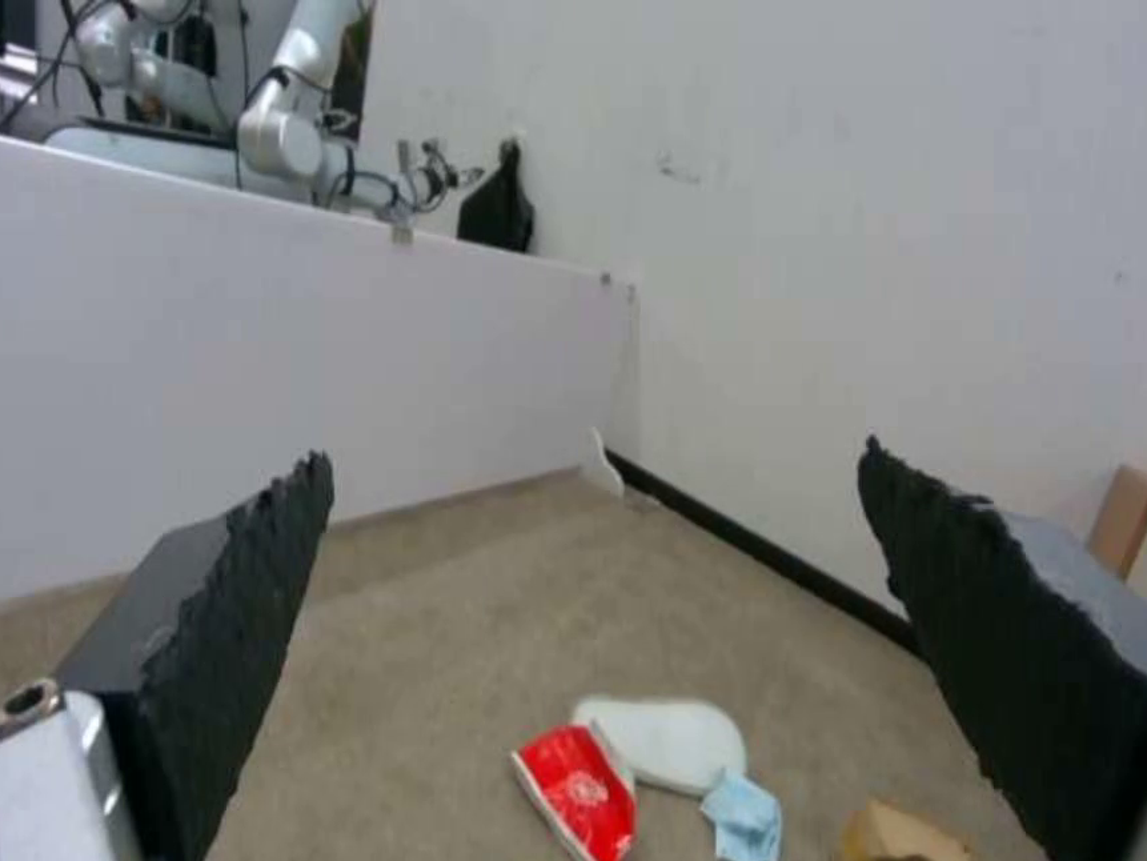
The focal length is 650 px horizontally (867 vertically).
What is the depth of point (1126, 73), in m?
1.199
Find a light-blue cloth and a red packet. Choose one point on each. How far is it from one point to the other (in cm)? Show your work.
Light-blue cloth: at (746, 821), depth ≈ 80.7 cm
Red packet: at (578, 797), depth ≈ 75.2 cm
Offset in the image plane ≈ 21.6 cm
Depth offset = 80.7 - 75.2 = 5.5 cm
Straight-line distance = sqrt(offset in the image plane^2 + depth offset^2) = sqrt(21.6^2 + 5.5^2) = 22.3 cm
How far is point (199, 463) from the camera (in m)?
0.903
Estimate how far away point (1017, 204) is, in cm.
130.2
